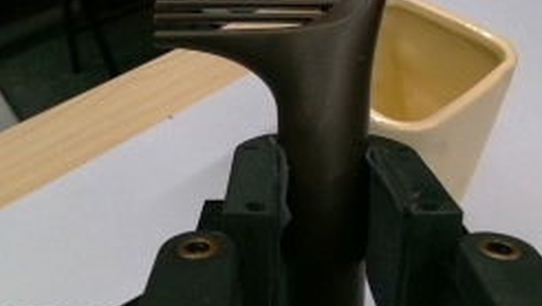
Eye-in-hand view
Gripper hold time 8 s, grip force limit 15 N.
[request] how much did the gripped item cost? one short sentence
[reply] I can't tell its price from the photo.
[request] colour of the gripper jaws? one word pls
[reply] Black
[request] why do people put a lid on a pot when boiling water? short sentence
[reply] A lid traps heat, so the water boils faster.
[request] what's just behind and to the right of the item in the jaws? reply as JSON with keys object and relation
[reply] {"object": "square cup", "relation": "behind and to the right of the gripped item"}
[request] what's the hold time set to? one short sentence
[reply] The hold time is set to 8 s.
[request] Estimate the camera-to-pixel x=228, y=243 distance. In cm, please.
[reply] 7.4
